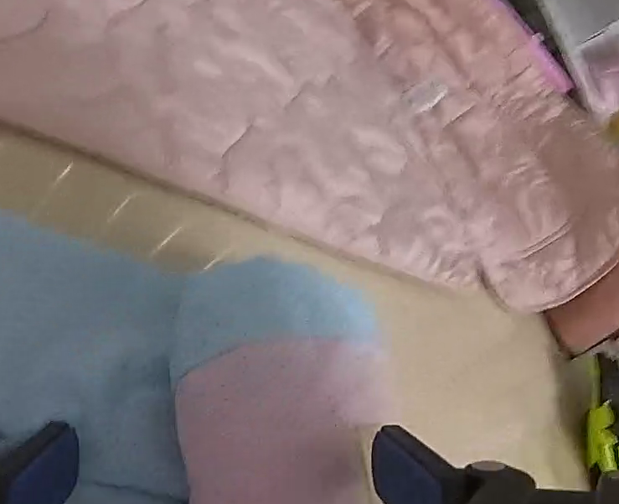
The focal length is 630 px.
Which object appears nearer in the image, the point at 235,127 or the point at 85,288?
the point at 85,288

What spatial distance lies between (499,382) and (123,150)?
303mm

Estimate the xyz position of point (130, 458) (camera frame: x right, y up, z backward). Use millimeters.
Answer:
(-50, -58, -166)

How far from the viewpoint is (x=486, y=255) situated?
0.512 metres

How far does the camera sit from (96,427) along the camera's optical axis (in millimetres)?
164

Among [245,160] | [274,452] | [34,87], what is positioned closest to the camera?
[274,452]

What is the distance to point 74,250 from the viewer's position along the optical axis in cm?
18.9

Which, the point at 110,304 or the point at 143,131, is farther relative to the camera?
the point at 143,131

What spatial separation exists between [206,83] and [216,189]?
7.1 centimetres

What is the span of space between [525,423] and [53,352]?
358 mm

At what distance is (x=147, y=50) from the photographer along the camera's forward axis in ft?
0.933

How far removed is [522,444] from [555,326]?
0.702ft

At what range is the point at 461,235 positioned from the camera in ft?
1.546

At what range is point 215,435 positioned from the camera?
0.533ft

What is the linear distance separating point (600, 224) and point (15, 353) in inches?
21.39

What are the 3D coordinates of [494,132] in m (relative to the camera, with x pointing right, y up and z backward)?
(0.198, 0.126, -0.638)

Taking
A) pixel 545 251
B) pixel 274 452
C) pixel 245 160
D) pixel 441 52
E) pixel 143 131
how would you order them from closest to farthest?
pixel 274 452 < pixel 143 131 < pixel 245 160 < pixel 545 251 < pixel 441 52

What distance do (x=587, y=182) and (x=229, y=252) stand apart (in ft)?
1.478

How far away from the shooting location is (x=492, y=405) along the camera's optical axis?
389 millimetres

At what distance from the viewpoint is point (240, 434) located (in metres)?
0.161

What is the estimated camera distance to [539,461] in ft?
1.349

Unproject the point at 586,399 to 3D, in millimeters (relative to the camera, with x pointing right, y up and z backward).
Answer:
(283, -143, -578)

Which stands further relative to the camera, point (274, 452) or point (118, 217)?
point (118, 217)
